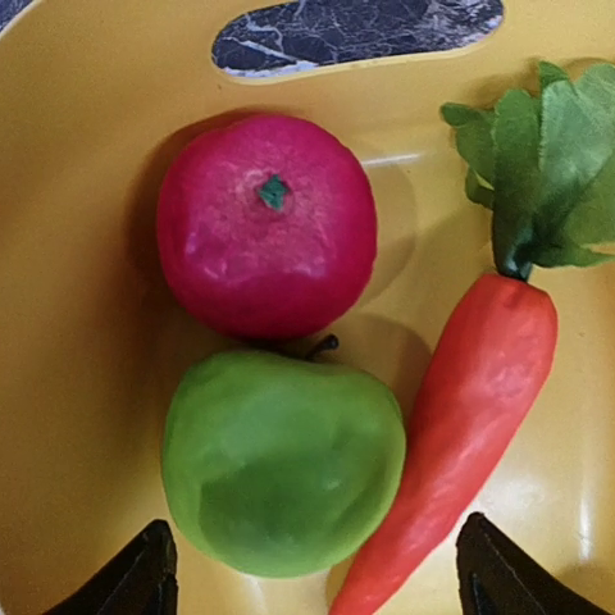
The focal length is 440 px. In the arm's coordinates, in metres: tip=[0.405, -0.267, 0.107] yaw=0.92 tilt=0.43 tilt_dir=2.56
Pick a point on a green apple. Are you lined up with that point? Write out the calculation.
Green apple: at (283, 449)
Spot straight below the gripper: (319, 520)
Offset right in the image ≈ -0.008 m
Offset up in the image ≈ 0.020 m
Image right, in the arm's axes = (cos(yaw), sin(yaw)) = (cos(0.92), sin(0.92)) = (0.606, 0.796)
Image up, in the arm's axes = (-sin(yaw), cos(yaw)) = (-0.796, 0.606)
Move = offset right * image right + offset up * image up = -0.008 * (0.606, 0.796) + 0.020 * (-0.796, 0.606) = (-0.021, 0.006) m
Goal = tip + move = (0.405, -0.267) + (-0.021, 0.006) = (0.384, -0.261) m
Distance to move = sqrt((-0.021)^2 + 0.006^2) = 0.022 m
Lined up (within 0.02 m)? 0.022 >= 0.02, so no
